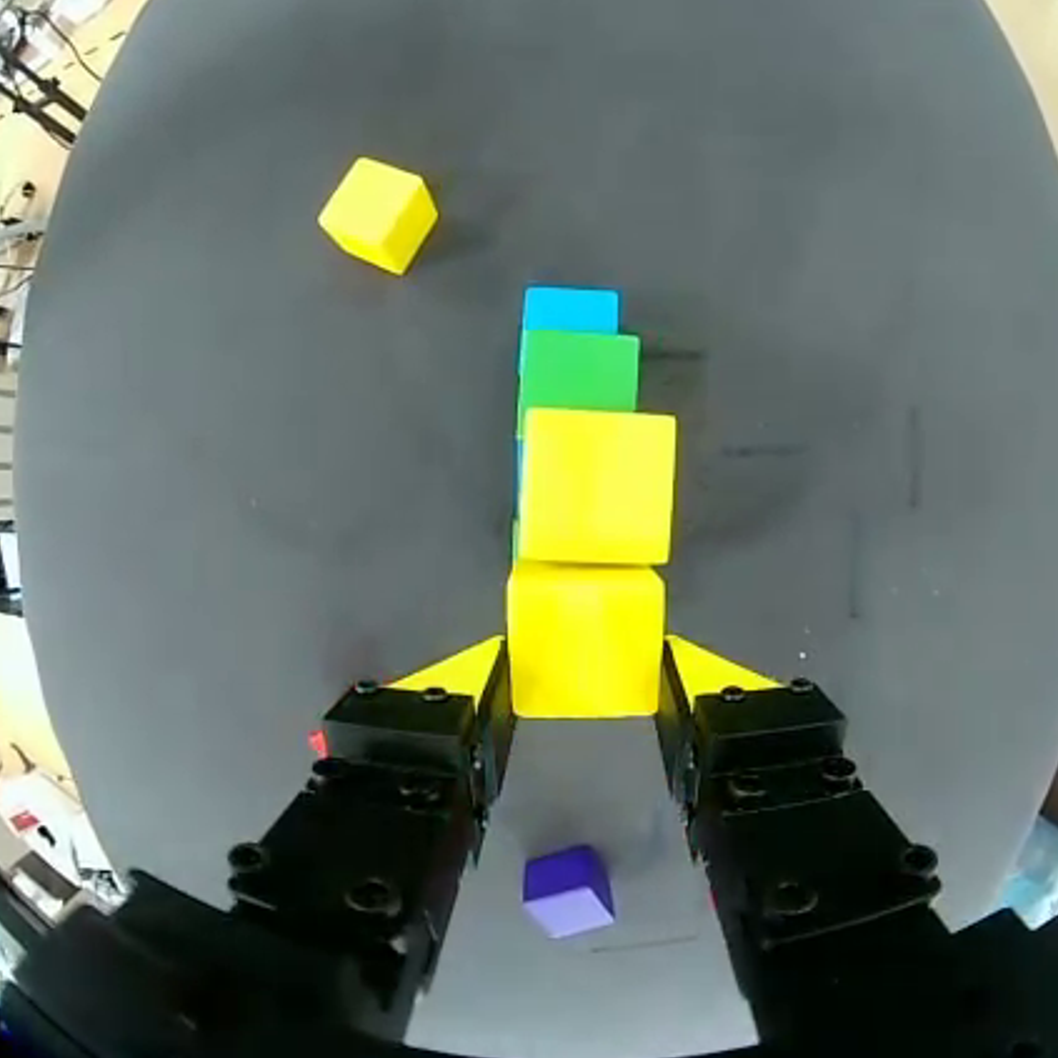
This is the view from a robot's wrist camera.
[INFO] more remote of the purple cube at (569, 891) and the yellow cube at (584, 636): purple cube
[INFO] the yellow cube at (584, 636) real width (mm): 30
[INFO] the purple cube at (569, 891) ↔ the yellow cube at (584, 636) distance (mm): 156
